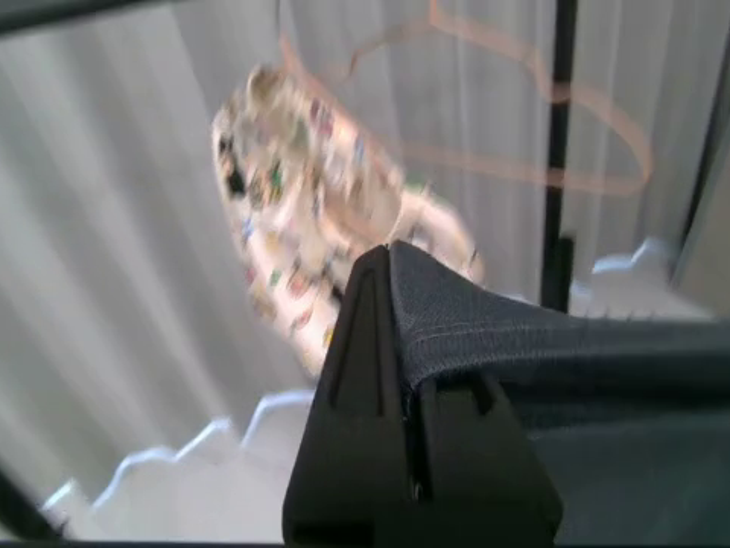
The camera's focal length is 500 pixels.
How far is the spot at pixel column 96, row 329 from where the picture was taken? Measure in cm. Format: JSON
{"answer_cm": 111.7}
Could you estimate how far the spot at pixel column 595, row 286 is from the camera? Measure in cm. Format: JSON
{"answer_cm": 165.8}
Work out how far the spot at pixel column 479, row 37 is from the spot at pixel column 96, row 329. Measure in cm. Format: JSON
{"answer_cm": 110.3}
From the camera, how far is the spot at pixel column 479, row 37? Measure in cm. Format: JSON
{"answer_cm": 112.6}
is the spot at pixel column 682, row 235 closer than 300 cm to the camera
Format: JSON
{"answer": true}
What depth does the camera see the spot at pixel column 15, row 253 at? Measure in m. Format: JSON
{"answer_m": 0.974}
